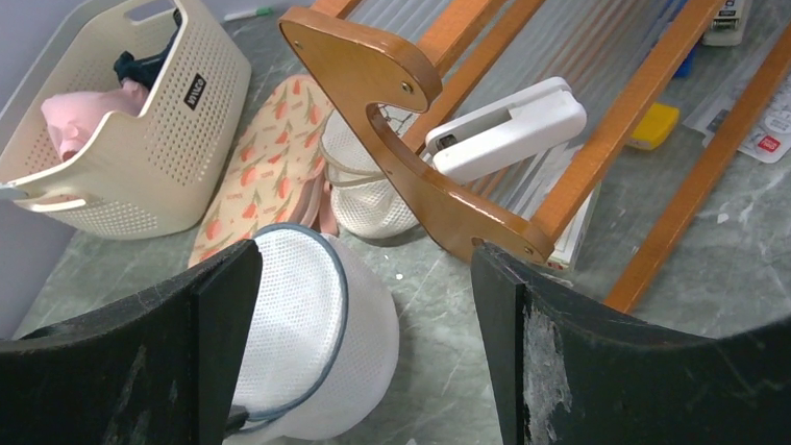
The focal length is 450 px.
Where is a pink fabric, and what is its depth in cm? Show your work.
Position in the image: (74, 110)
Opposite edges: (49, 133), (142, 86)
Apparent size = sqrt((142 - 49)^2 + (133 - 86)^2) = 104 px
True size: about 15.0 cm
Distance from the camera = focal length * true size / apparent size = 450 * 15.0 / 104 = 64.9 cm
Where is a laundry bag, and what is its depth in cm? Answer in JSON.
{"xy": [129, 191], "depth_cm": 56.3}
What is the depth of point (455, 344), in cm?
42.6
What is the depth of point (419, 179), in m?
0.32
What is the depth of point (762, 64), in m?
0.42
